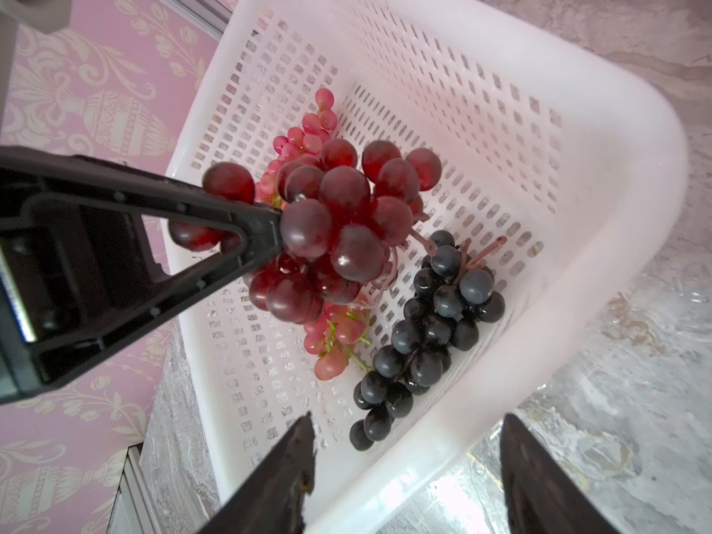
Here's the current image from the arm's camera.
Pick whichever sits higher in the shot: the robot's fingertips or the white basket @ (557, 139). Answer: the white basket @ (557, 139)
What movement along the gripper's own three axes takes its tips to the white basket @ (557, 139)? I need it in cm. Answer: right 6.2, up 7.5, forward 6.8
